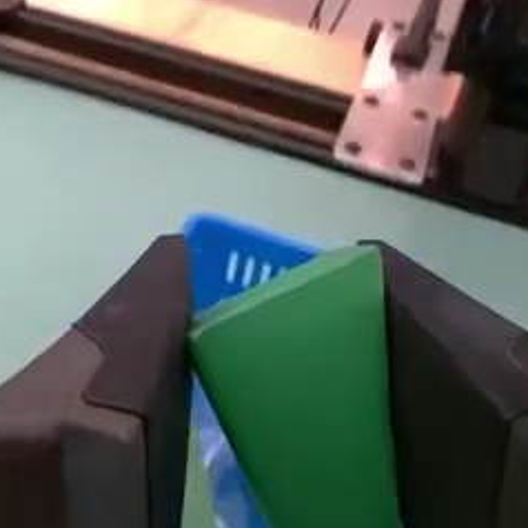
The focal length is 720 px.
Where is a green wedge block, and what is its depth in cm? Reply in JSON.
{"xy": [287, 342], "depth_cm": 8.3}
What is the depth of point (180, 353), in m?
0.08
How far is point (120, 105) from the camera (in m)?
0.43
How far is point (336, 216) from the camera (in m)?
0.37
